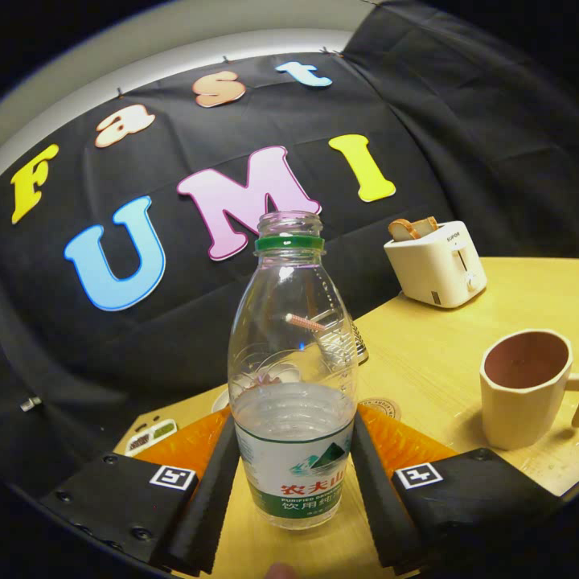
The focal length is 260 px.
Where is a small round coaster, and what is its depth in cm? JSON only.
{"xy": [383, 404], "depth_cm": 31.5}
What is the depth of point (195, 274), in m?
0.643
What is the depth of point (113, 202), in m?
0.575
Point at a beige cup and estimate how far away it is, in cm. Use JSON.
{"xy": [512, 404], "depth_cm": 12.2}
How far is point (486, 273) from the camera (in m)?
0.520
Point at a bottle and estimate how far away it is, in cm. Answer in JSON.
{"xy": [290, 340], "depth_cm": 9.9}
